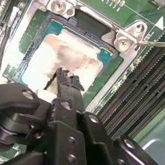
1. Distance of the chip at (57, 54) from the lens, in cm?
I'd estimate 16.1 cm.
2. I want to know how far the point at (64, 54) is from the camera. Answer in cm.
The point at (64, 54) sits about 16.1 cm away.
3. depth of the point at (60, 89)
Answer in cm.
It's roughly 14.3 cm from the lens.
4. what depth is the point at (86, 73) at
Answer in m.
Depth: 0.169 m.
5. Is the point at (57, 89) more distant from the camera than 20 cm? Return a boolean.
false
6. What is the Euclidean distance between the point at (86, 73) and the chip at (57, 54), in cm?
approx 2.3 cm
